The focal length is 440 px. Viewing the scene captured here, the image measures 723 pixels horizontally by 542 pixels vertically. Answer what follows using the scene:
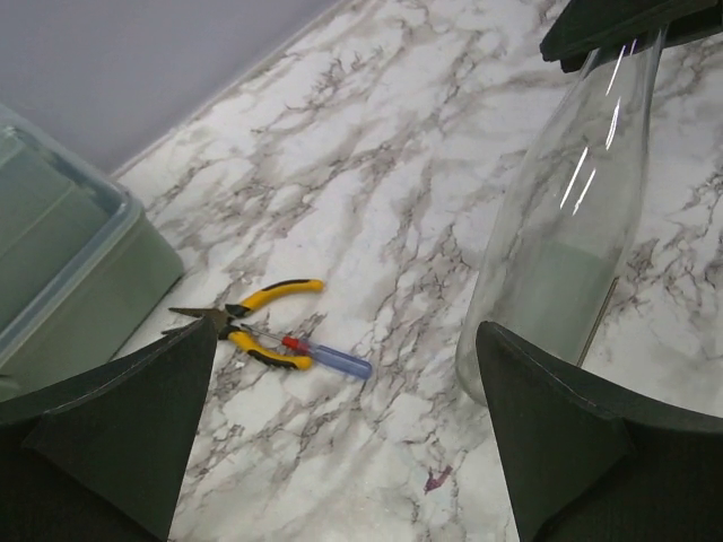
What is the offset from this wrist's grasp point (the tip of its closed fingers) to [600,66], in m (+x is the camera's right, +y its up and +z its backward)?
(0.137, 0.135, -0.093)

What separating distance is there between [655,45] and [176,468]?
289 millimetres

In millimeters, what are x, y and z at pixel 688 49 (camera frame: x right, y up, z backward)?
(355, 250, -481)

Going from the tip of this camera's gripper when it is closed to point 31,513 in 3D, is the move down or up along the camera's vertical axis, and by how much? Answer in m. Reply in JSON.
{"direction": "down", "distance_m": 0.018}

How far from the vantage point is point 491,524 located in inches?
12.72

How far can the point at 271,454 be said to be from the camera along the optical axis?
370 mm

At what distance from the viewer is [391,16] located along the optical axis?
588 mm

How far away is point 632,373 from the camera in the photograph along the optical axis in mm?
351

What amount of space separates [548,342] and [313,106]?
1.331 ft

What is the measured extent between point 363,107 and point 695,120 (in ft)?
1.141

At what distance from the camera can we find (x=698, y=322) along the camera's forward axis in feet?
1.179

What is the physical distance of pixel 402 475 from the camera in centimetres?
34.7

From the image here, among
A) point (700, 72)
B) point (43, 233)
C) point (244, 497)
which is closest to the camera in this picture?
point (43, 233)

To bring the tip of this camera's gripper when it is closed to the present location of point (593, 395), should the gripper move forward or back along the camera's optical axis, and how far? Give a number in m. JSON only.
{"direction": "back", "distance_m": 0.065}

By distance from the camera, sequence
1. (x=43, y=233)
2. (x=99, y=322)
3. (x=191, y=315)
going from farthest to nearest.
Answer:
(x=191, y=315) > (x=99, y=322) > (x=43, y=233)

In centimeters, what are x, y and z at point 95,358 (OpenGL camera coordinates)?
(-25.1, -7.6, -40.8)

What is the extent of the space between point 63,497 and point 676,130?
1.799 ft

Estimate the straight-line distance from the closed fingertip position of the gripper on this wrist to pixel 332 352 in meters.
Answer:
0.245

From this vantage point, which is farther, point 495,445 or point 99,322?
point 99,322

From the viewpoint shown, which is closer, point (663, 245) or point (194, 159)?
point (663, 245)

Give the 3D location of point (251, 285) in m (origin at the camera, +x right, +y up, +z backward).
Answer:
(-0.114, -0.009, -0.444)

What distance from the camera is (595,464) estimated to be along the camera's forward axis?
7.4cm

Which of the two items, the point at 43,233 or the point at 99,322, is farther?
the point at 99,322

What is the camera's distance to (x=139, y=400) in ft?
0.327

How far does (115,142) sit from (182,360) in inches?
20.29

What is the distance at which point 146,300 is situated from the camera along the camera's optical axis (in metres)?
0.430

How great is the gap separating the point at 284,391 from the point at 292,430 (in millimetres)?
35
